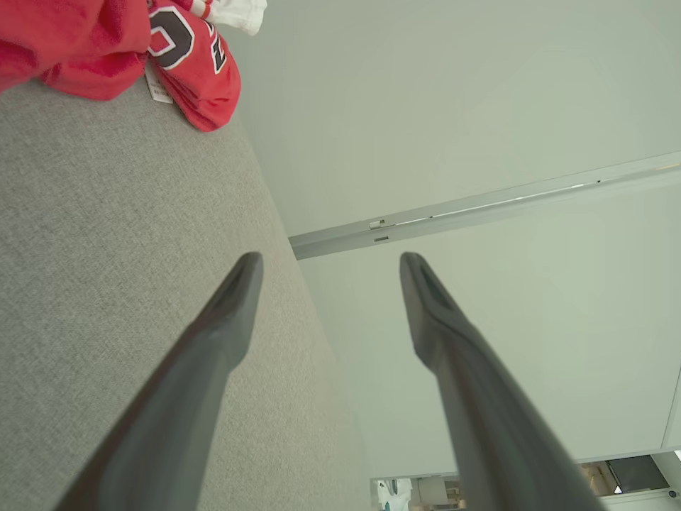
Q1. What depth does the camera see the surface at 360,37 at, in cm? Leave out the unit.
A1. 62.6

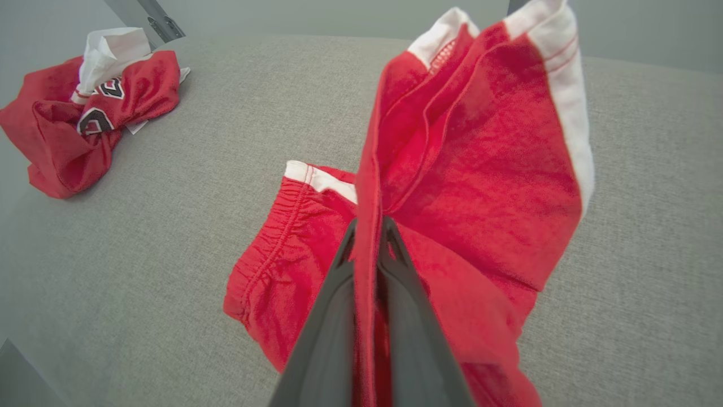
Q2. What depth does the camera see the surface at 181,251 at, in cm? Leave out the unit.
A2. 24.9

